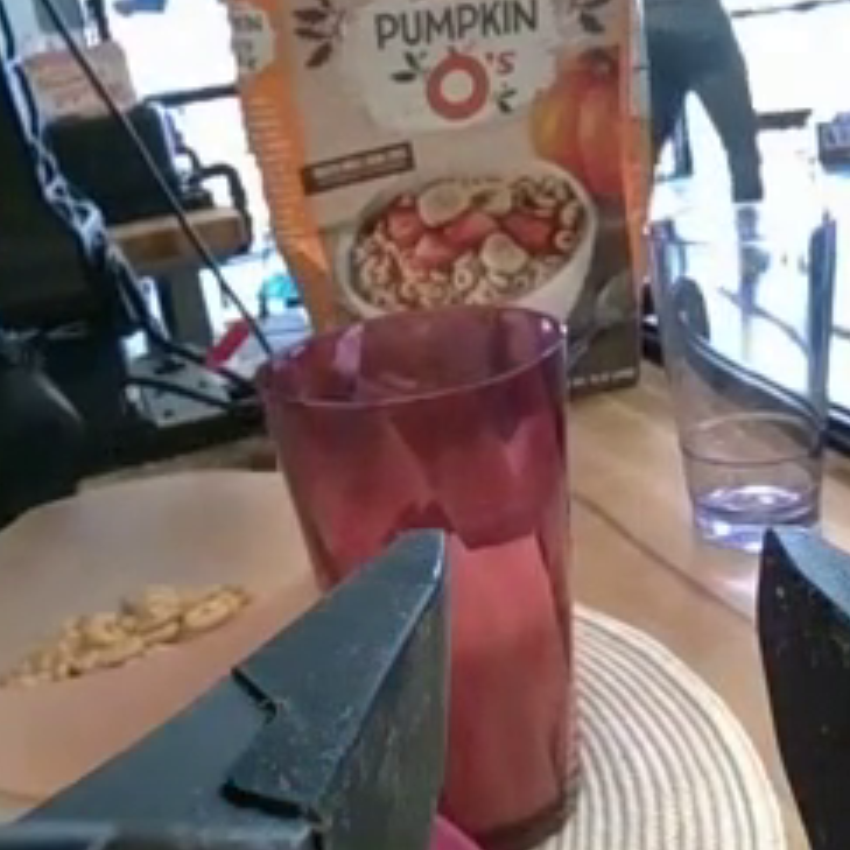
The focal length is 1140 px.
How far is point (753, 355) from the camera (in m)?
0.49
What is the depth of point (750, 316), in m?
0.48
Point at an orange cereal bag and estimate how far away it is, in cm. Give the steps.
Position in the image: (449, 124)
Endpoints: (264, 182), (644, 153)
Span in pixels = sqrt((644 - 264)**2 + (182 - 153)**2) = 381 px
Real span ~ 23.4 cm
Depth = focal length * real span / span in pixels = 1140 * 23.4 / 381 = 70.0 cm
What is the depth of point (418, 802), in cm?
8.6
